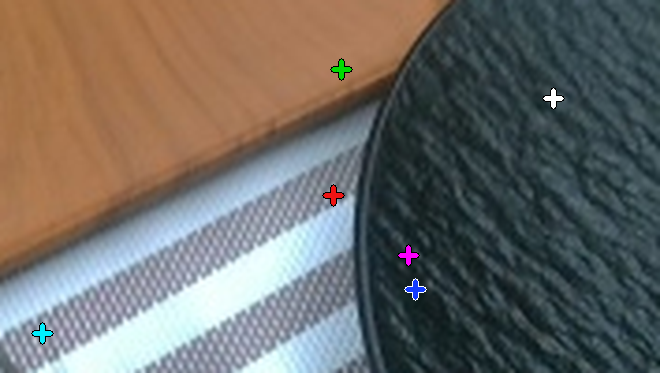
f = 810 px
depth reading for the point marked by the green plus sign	211 millimeters
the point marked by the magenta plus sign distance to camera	169 millimeters
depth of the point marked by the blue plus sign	166 millimeters
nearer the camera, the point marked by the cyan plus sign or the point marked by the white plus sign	the point marked by the cyan plus sign
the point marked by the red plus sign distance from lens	198 millimeters
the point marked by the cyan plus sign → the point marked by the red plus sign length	75 millimeters
